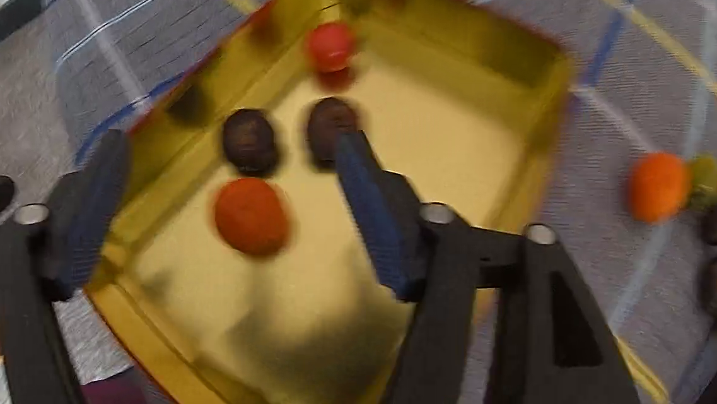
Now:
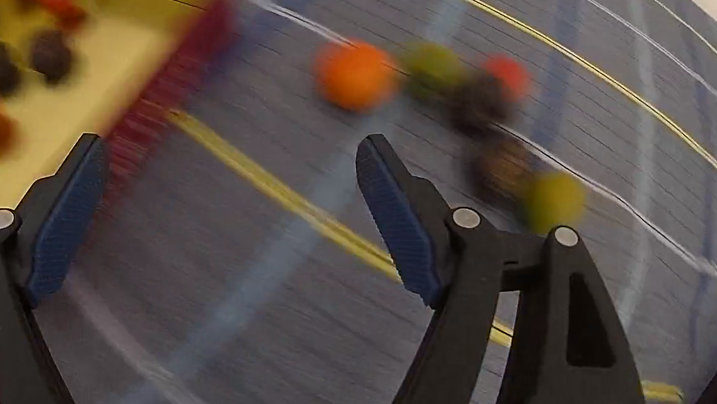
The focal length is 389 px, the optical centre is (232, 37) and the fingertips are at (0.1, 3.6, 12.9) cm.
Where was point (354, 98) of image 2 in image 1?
[655, 212]
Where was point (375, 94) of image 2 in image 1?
[672, 210]
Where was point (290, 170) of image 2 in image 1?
[603, 293]
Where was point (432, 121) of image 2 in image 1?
[688, 230]
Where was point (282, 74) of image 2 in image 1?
[581, 171]
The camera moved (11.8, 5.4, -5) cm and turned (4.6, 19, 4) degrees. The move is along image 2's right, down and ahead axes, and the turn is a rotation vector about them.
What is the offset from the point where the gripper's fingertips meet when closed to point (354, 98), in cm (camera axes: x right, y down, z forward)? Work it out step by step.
In image 1: (655, 212)
Lens distortion: too large to triangulate
Depth ~ 19.8 cm
Right of the camera ~ 6.5 cm
Down from the camera ~ 3.2 cm
Offset = (right, down, depth) - fingertips = (6.5, 3.2, 19.8) - (0.1, 3.6, 12.9) = (6.4, -0.4, 6.9) cm
If I closed now, would that point be between the fingertips? no
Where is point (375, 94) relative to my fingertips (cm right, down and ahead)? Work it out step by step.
In image 1: (672, 210)
Lens distortion: too large to triangulate
Depth ~ 19.5 cm
Right of the camera ~ 7.6 cm
Down from the camera ~ 3.0 cm
Offset = (right, down, depth) - fingertips = (7.6, 3.0, 19.5) - (0.1, 3.6, 12.9) = (7.5, -0.6, 6.6) cm
If I closed now, would that point be between the fingertips? no
